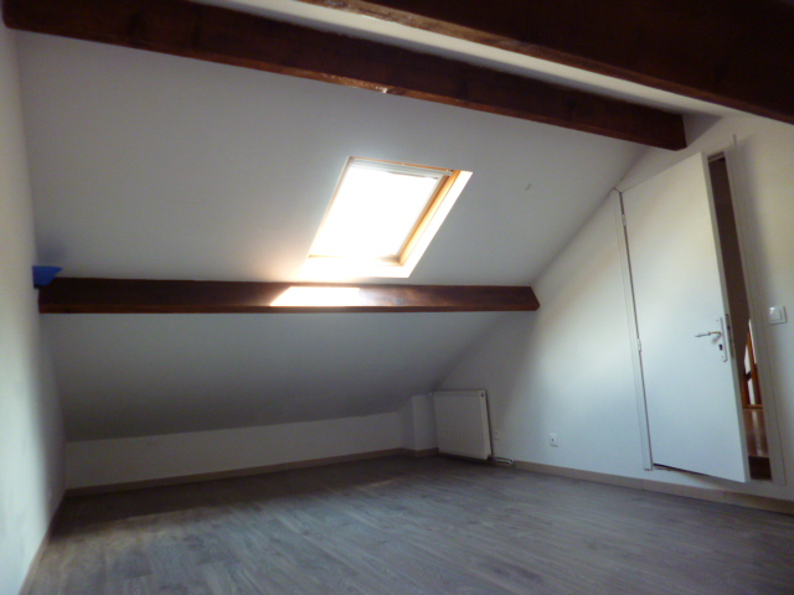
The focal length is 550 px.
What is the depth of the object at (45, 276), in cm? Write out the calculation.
Edges: (32, 270), (61, 270)
Physical size ≈ 14.3 cm
Size in the image = 61 − 32 = 29 px
Distance = focal length × physical size / size in the image = 550 × 14.3 / 29 = 271.2 cm
